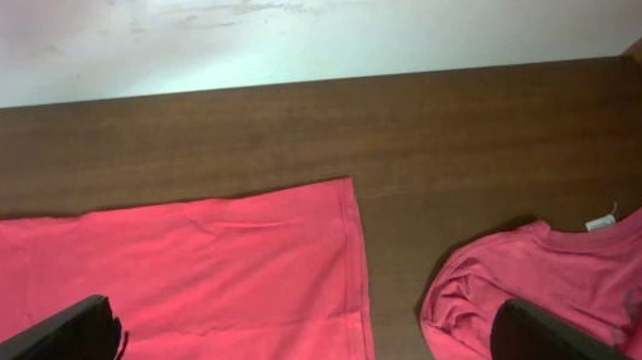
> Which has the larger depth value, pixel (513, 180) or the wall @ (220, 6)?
pixel (513, 180)
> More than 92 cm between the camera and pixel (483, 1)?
Nope
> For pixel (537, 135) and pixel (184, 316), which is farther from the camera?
pixel (537, 135)
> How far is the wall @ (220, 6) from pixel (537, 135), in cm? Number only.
37.3
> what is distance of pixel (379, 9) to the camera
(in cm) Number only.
37.9
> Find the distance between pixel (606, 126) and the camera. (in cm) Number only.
48.4
